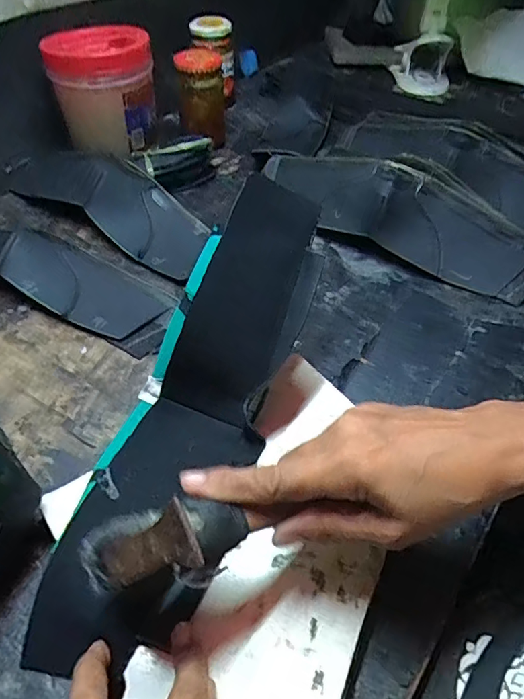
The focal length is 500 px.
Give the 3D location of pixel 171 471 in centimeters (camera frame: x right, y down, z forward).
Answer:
(-6.0, 8.1, 32.8)

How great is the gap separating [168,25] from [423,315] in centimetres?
60.0

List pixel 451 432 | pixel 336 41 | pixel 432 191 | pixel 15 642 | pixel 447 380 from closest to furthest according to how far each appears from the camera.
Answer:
pixel 451 432
pixel 15 642
pixel 447 380
pixel 432 191
pixel 336 41

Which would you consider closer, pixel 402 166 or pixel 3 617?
pixel 3 617

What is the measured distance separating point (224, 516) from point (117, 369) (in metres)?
0.223

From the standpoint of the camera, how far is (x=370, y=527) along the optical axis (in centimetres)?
24.1

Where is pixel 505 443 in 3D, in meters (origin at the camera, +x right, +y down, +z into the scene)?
(0.121, 0.047, 0.246)

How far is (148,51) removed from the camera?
1.851 ft

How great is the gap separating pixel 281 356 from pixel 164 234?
0.247 m

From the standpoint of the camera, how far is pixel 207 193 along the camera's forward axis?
61.0cm

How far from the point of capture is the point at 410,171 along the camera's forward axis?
0.510 metres

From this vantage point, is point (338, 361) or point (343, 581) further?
point (338, 361)

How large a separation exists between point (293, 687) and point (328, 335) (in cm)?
27.7

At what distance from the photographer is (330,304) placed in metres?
0.484

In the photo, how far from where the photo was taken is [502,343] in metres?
0.452

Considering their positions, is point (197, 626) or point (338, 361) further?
point (338, 361)

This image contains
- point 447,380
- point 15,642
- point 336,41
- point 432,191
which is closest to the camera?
point 15,642

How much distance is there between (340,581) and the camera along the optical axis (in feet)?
0.958

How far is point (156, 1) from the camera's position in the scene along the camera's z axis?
70.6 centimetres

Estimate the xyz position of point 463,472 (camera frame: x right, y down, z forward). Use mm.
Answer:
(97, 59, 237)

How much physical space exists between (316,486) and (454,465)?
0.067 m

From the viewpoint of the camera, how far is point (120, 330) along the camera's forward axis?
44.8cm

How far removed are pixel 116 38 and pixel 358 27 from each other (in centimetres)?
50.3
